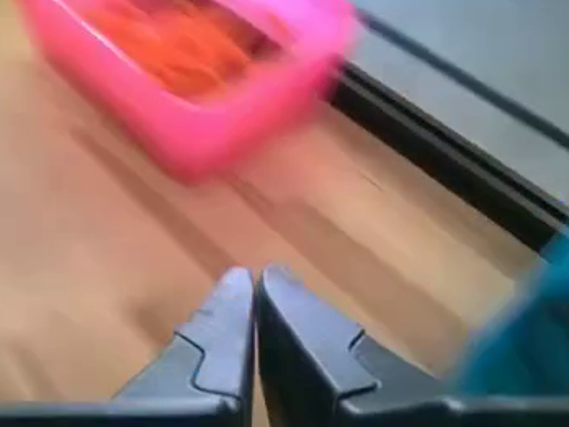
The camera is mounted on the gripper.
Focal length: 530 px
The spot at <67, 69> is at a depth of 30.4 cm.
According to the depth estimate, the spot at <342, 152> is 31.8 cm from the camera.
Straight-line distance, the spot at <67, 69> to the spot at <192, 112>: 12.7 cm.
